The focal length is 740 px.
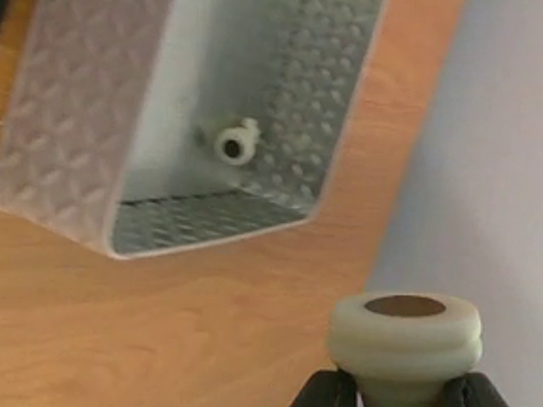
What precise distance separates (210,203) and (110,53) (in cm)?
13.7

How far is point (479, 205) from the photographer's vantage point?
2.399ft

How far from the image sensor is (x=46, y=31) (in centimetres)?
24.6

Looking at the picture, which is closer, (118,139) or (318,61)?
(118,139)

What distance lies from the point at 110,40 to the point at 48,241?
9.5cm

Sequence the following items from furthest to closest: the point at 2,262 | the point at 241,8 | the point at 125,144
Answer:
1. the point at 241,8
2. the point at 2,262
3. the point at 125,144

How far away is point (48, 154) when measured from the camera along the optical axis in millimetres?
247

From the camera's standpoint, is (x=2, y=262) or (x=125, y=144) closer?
(x=125, y=144)

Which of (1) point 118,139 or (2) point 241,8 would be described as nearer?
(1) point 118,139

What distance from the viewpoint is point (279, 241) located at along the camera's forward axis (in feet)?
1.62

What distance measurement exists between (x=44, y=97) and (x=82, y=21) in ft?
0.09

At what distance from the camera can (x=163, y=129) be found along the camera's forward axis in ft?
1.08

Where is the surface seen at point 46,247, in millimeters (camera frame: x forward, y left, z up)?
(297, 83, -16)

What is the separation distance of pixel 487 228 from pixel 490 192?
0.120ft

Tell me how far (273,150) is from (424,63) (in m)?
0.29

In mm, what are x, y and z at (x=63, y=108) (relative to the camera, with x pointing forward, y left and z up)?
(244, 64, 30)

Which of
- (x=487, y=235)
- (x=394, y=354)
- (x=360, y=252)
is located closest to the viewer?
(x=394, y=354)

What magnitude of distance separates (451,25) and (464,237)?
21.5 centimetres

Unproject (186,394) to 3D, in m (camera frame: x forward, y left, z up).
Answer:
(0.453, 0.047, -0.110)

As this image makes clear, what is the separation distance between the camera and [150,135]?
0.32 meters

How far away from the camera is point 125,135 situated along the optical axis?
0.23 meters

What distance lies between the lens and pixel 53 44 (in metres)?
0.24

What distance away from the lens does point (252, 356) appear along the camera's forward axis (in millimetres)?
522
